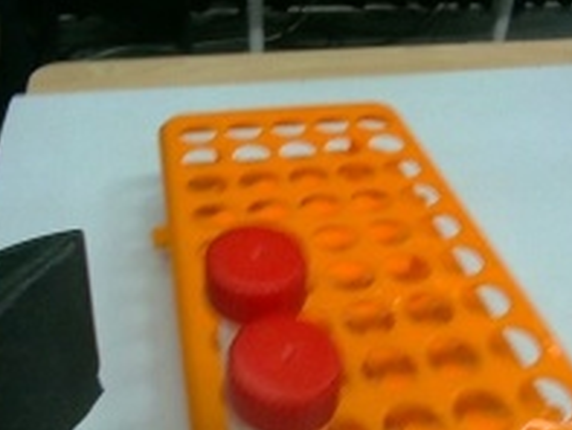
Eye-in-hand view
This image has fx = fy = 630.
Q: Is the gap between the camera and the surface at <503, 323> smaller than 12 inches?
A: Yes.
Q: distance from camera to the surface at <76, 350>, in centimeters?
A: 8.4 centimeters.
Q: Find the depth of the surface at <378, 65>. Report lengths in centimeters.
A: 53.8 centimeters.
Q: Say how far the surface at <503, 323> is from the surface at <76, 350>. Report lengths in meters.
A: 0.169 meters.
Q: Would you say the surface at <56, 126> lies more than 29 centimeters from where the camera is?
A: Yes.
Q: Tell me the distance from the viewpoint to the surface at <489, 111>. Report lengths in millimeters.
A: 443 millimeters.
